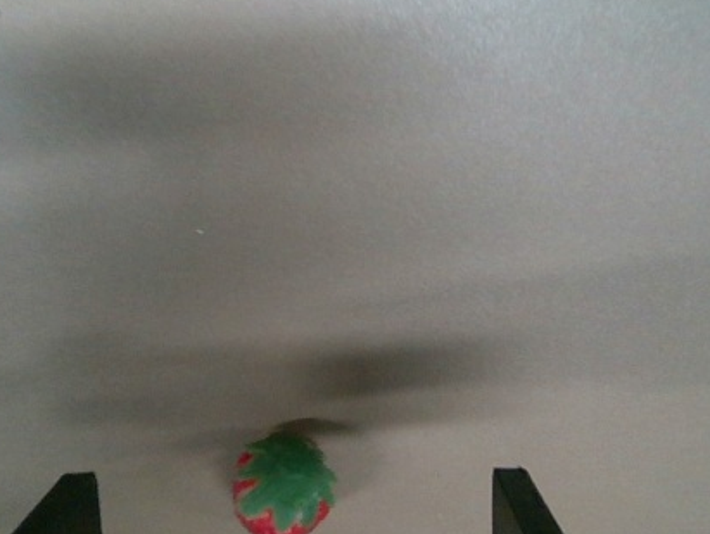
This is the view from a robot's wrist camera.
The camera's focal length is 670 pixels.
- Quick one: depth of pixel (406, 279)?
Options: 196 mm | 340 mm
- 196 mm
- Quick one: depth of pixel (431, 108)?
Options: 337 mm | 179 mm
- 179 mm
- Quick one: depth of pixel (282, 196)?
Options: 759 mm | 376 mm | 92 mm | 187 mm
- 187 mm
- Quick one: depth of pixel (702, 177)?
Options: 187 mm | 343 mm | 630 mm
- 187 mm
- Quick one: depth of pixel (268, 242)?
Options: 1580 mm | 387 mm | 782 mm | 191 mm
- 191 mm
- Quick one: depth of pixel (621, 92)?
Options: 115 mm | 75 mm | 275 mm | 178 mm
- 178 mm
